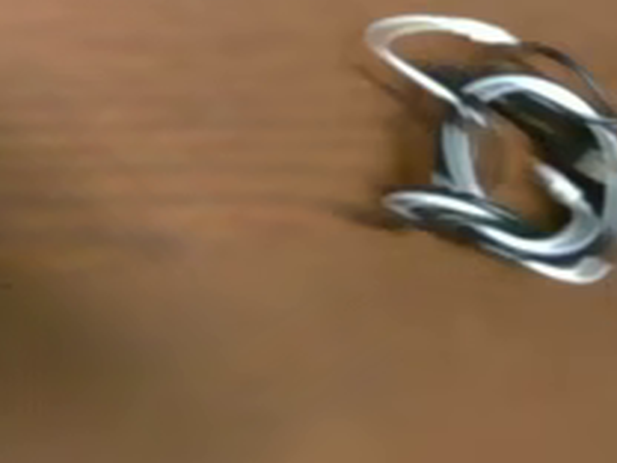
Query: How far away from the viewer does point (529, 197) sit? Round it.
Result: I'd say 18 inches.
Query: I want to know how far point (200, 126) is from the camera. Round it.
Result: Roughly 16 inches from the viewpoint.
Query: what is distance of point (155, 63) to the camera
Round it.
Result: Estimated at 17 inches.
